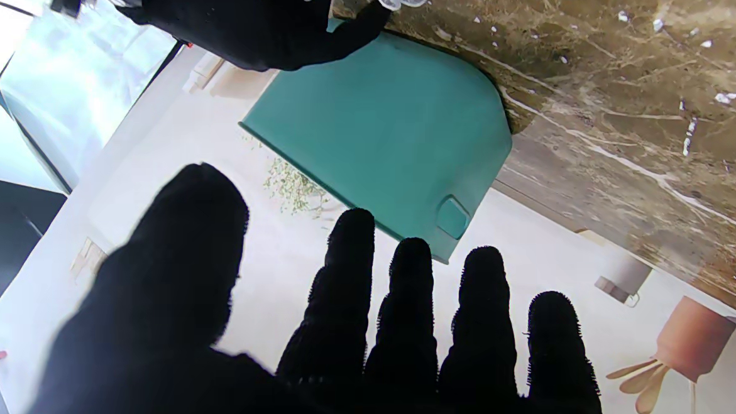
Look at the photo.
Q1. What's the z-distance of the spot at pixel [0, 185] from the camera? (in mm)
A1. 2174

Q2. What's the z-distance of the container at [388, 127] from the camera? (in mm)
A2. 263

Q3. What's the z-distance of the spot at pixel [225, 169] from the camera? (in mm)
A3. 869

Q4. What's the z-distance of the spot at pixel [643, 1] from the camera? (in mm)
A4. 142

